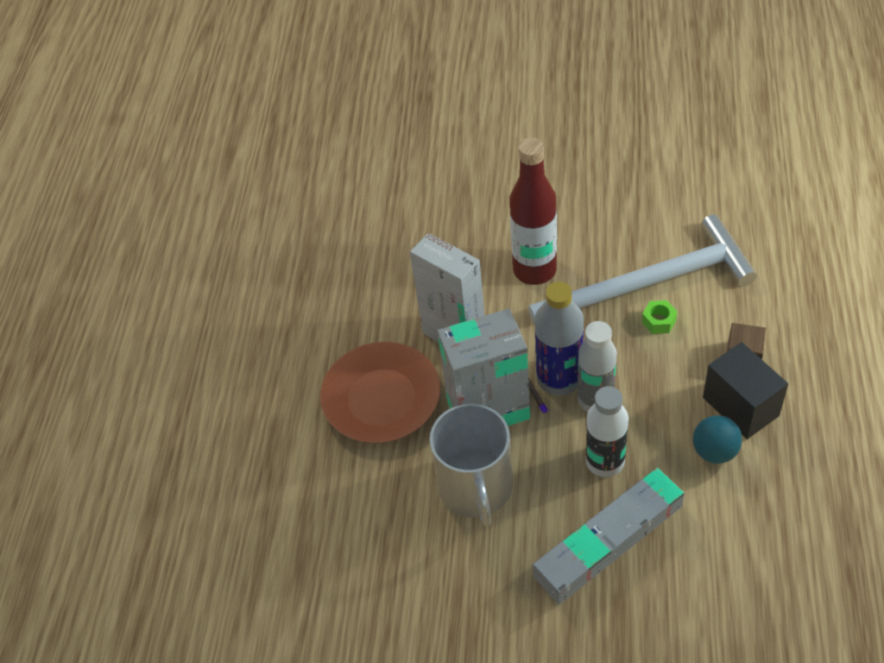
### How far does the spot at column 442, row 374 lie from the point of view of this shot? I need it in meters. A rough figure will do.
1.5 m

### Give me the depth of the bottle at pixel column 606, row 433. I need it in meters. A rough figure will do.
1.3 m

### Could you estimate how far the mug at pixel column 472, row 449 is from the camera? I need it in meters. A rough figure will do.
1.4 m

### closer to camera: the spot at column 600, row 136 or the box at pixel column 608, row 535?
The box at pixel column 608, row 535

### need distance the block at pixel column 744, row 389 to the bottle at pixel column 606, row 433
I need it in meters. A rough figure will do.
0.2 m

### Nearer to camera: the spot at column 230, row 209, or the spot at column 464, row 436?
The spot at column 464, row 436

